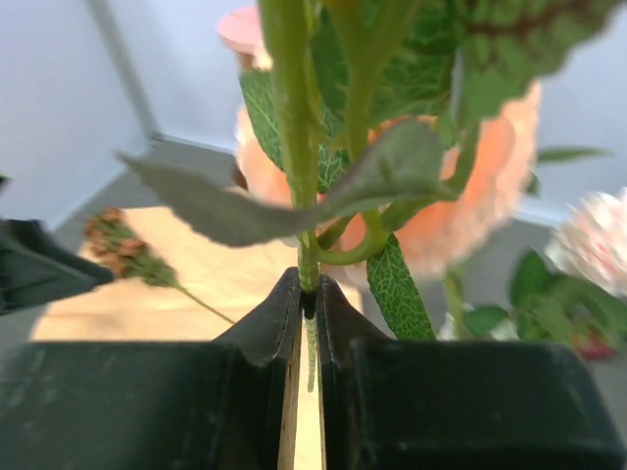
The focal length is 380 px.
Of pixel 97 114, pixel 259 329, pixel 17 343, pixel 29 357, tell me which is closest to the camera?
pixel 29 357

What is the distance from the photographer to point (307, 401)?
0.54 metres

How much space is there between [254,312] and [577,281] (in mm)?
230

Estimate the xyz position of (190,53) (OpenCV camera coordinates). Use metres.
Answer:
(-0.280, -0.408, 0.857)

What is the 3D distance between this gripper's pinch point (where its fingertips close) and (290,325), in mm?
54

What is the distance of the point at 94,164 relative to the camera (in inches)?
37.12

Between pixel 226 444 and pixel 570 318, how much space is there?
274 millimetres

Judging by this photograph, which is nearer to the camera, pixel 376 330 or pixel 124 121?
pixel 376 330

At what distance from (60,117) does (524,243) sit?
1.00 meters

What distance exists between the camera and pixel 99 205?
2.859 feet

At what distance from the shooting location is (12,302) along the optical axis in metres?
0.36

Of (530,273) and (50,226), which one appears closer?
(530,273)

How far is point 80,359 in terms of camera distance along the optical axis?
0.109 feet

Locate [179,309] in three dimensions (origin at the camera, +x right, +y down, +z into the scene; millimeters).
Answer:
(-233, 130, 660)

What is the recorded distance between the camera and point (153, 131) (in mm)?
1072

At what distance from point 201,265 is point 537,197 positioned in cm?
66.7

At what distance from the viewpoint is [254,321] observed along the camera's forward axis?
9.2cm

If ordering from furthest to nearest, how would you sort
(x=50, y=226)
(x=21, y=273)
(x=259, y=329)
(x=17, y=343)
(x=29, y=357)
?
(x=50, y=226), (x=17, y=343), (x=21, y=273), (x=259, y=329), (x=29, y=357)

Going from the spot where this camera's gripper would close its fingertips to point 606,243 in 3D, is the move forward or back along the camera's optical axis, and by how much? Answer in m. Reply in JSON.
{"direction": "forward", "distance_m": 0.068}

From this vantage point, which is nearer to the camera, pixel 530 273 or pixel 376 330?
pixel 376 330

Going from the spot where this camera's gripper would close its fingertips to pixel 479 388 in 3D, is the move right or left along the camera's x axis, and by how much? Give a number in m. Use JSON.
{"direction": "right", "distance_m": 0.016}

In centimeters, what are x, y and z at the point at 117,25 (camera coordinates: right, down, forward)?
(-46.2, -48.7, 88.6)

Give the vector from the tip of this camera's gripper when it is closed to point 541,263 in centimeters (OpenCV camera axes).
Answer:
(16.4, 0.3, 12.2)

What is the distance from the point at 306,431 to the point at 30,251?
1.291ft

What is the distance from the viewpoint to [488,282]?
0.66m

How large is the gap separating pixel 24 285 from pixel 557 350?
17.78 inches

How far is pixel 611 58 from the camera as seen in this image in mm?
555
